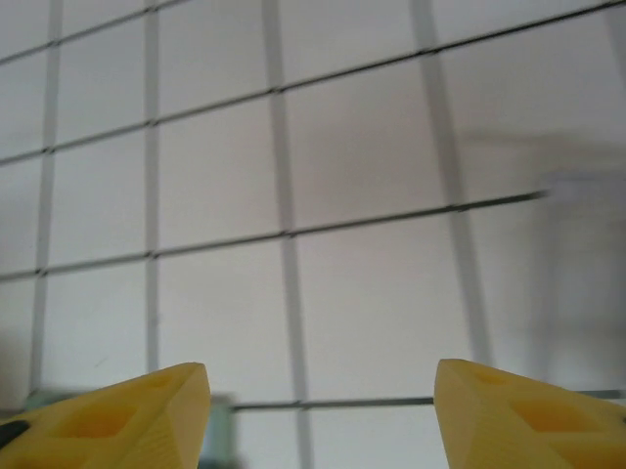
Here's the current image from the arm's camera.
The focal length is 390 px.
Between the point at (363, 88) and the point at (608, 138), how far is it?
A: 191 millimetres B: 268 millimetres C: 137 millimetres D: 376 millimetres
C
Where along the depth axis is the point at (494, 289), counting from the camera?
A: 44 millimetres B: 21 millimetres C: 94 millimetres D: 202 millimetres
D
What is the distance between the camera and the point at (575, 268)?
A: 193 millimetres B: 106 millimetres
A
Could you check if the point at (363, 88) is closer to the camera than 120 millimetres?
A: No B: Yes
A
Say the depth of the point at (502, 227).
A: 206 millimetres B: 107 millimetres
A
How far away does the point at (389, 335) sit from the point where this was shot?
A: 212 millimetres B: 99 millimetres
A
So how far away from us is the point at (410, 321) in this picture?
A: 211 millimetres B: 110 millimetres
A
